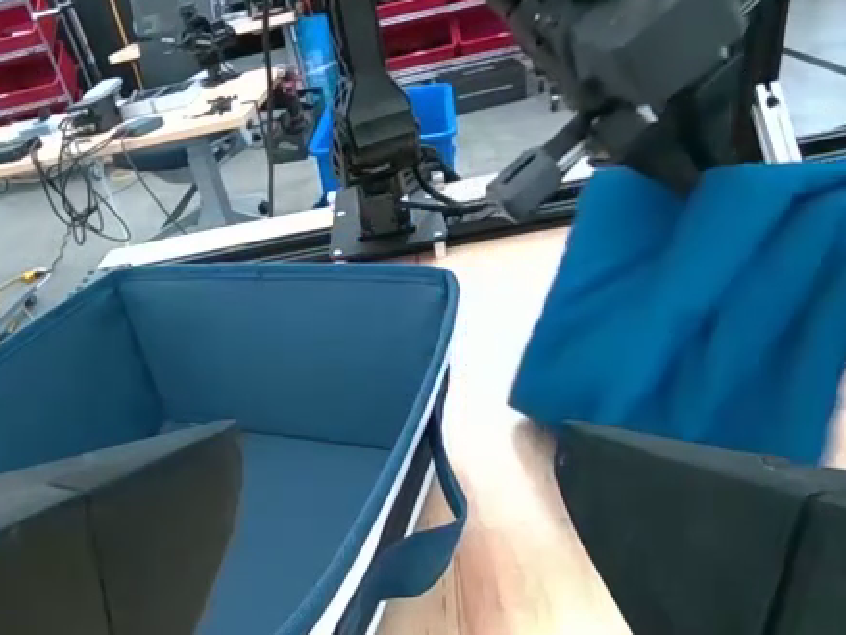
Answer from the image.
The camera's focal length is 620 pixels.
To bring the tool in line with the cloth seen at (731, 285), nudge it right.
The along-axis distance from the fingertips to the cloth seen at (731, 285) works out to 19.1 centimeters.
